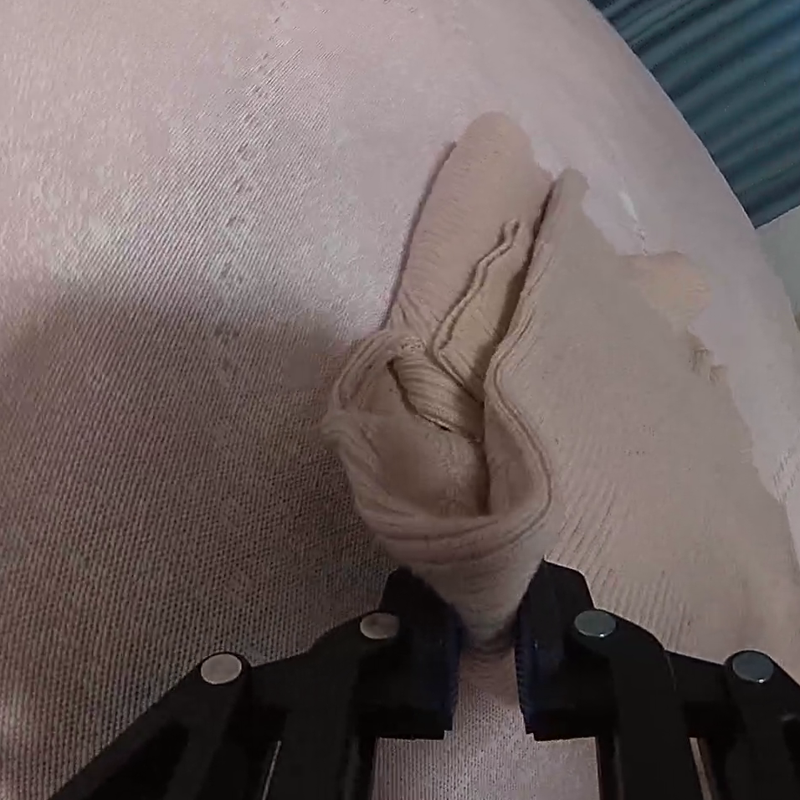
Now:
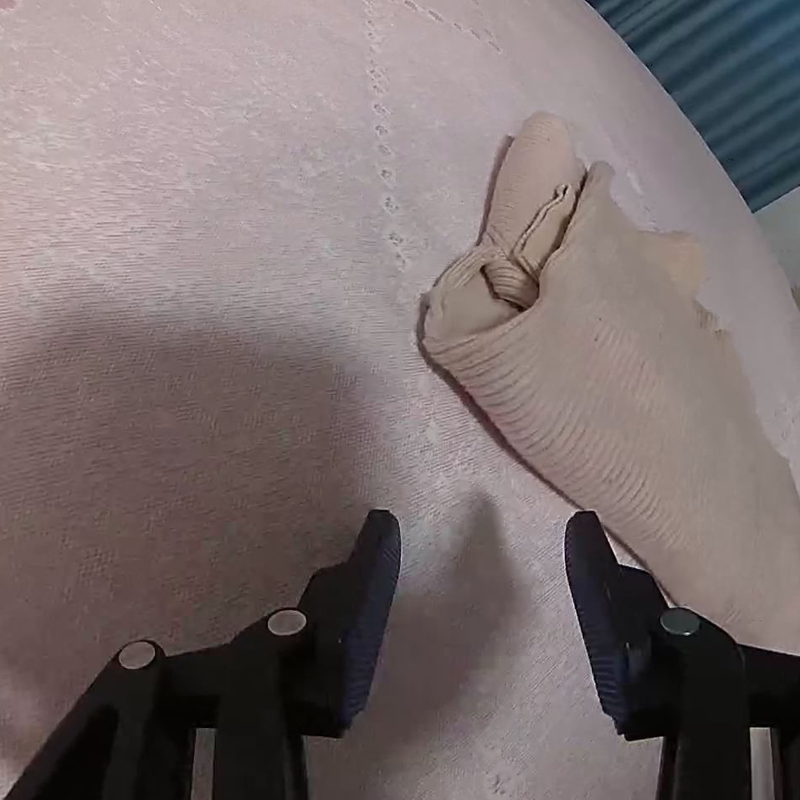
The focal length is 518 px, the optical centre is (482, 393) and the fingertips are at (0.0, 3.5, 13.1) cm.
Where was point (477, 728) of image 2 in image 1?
out of view
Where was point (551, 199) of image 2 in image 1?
[493, 247]
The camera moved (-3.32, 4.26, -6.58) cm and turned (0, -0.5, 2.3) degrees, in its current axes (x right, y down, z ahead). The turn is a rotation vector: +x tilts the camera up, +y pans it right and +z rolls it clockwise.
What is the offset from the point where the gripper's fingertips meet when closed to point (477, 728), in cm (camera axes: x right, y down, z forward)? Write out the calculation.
In image 1: out of view, so can't triangulate
Depth by eye ≈ 11.5 cm
Right of the camera ≈ -0.1 cm
Down from the camera ≈ 8.8 cm
From the fingertips = (right, down, depth) − fingertips = (-0.1, 8.8, 11.5) − (0.0, 3.5, 13.1) = (-0.1, 5.3, -1.6) cm
Between the fingers? no
